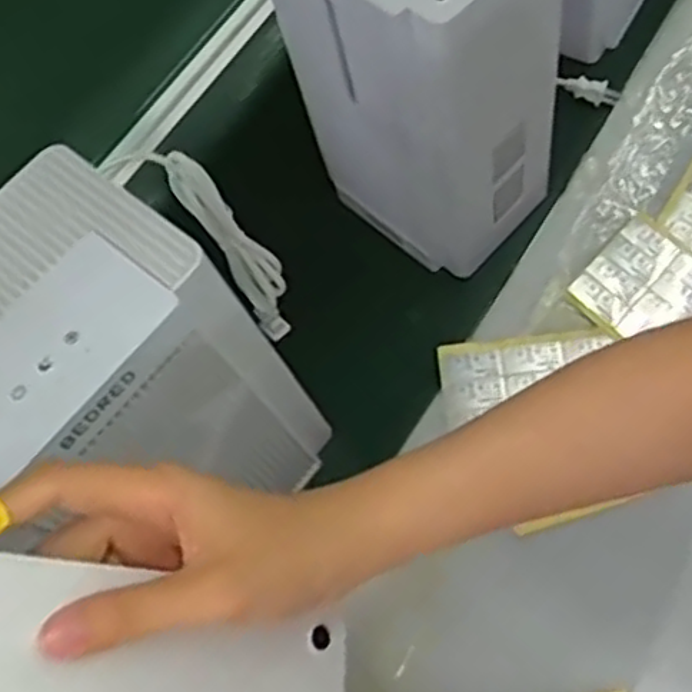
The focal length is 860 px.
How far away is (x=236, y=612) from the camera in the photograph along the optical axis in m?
0.33

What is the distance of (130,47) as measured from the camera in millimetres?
1505

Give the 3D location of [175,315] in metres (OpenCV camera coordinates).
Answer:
(-0.090, -0.018, 0.473)

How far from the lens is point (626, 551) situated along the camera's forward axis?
2.316ft

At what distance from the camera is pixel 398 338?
0.81 metres

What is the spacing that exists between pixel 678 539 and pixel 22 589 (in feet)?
1.77

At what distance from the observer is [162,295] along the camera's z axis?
18.43 inches

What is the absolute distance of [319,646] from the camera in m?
0.41

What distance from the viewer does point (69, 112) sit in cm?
151.9

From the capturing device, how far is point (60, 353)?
0.47 m

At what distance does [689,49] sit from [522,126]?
1.034 ft

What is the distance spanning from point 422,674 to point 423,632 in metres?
0.03

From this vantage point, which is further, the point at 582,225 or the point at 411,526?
the point at 582,225

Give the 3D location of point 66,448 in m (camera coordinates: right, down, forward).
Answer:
(-0.140, 0.050, 0.463)

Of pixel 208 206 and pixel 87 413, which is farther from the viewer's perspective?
pixel 208 206

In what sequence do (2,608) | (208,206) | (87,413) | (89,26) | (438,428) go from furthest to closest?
(89,26) > (438,428) > (208,206) > (87,413) > (2,608)

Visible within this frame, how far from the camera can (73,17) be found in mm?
1482

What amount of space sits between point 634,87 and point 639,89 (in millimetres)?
30

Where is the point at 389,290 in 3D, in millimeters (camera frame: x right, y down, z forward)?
(42, -53, 825)

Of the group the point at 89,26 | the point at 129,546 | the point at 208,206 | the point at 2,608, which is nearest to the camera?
the point at 2,608

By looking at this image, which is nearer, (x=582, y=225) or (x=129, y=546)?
(x=129, y=546)

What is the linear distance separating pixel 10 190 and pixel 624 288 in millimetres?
521

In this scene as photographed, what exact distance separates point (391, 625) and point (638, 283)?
0.37m
